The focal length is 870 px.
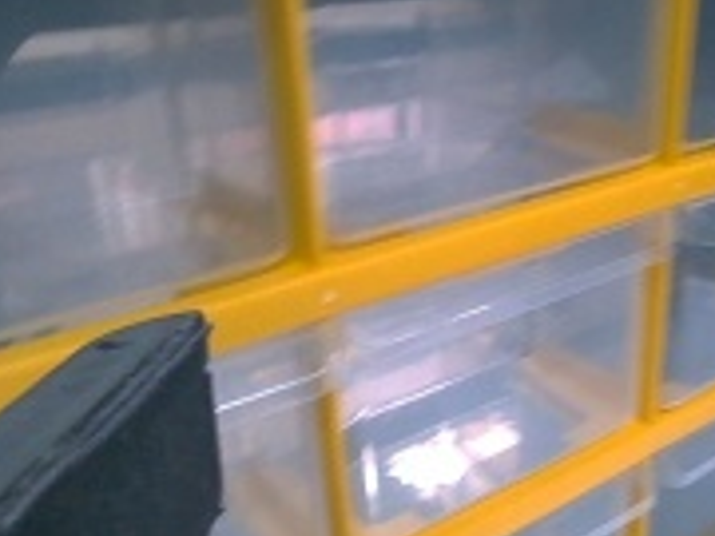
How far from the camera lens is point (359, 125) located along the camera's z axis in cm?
19.9

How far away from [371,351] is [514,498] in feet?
0.291

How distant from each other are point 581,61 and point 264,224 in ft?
0.322

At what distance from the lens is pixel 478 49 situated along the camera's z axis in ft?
0.688

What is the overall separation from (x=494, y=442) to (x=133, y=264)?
12.7 cm

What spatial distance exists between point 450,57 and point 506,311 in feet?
0.222

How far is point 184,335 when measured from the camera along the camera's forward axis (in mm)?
94

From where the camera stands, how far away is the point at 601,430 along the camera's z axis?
0.286m

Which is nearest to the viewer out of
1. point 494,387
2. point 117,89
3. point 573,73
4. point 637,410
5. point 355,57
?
point 117,89

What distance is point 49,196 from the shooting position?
0.568 ft

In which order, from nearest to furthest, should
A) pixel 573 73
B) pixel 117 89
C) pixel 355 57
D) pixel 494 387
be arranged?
pixel 117 89 → pixel 355 57 → pixel 573 73 → pixel 494 387

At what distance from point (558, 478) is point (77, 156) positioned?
7.06 inches

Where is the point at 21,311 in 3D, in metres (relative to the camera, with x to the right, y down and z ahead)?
(-0.063, 0.009, 0.176)

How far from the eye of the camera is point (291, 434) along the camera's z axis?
21.8 centimetres

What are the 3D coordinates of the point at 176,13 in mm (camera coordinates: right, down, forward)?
(-33, -48, 172)

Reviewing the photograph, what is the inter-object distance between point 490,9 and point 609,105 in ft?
0.172

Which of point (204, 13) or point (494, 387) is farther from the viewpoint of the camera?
point (494, 387)

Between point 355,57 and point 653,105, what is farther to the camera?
point 653,105

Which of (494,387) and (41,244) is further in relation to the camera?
(494,387)

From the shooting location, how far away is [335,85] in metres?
0.193

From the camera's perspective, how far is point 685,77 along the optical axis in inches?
9.68

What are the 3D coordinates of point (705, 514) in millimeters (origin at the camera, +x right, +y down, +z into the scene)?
(148, 105, 346)

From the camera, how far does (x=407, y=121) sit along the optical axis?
206 mm
